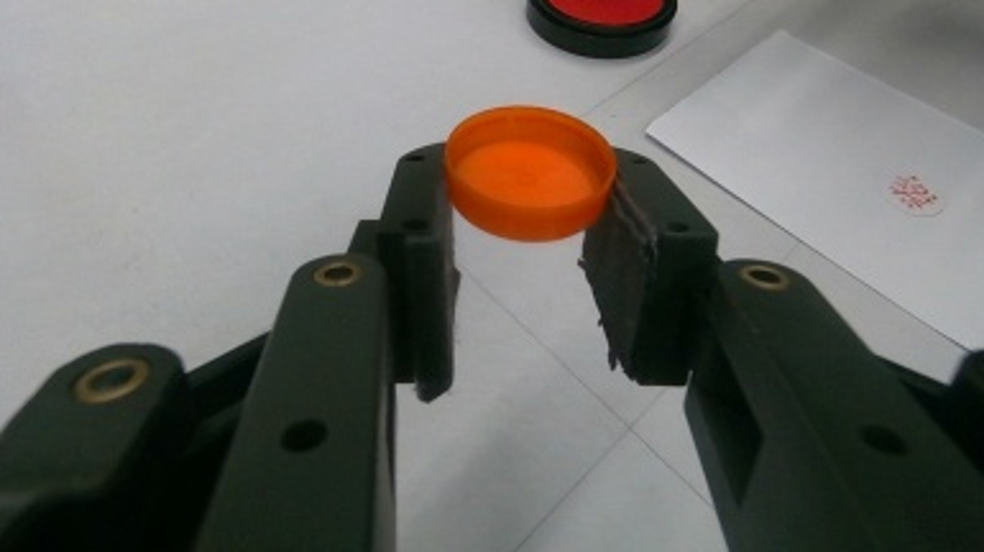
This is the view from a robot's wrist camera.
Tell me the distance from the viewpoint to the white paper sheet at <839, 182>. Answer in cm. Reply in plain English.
Measured from the camera, the white paper sheet at <839, 182> is 20.7 centimeters away.
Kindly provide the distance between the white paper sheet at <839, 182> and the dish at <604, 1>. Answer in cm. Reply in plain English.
In the real scene, the white paper sheet at <839, 182> and the dish at <604, 1> are separated by 12.6 centimeters, point to point.
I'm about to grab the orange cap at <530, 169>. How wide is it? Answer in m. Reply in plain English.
The orange cap at <530, 169> has a width of 0.032 meters.
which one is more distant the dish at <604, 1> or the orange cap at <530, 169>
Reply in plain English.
Depth comparison of the dish at <604, 1> and the orange cap at <530, 169>: the farther is the dish.
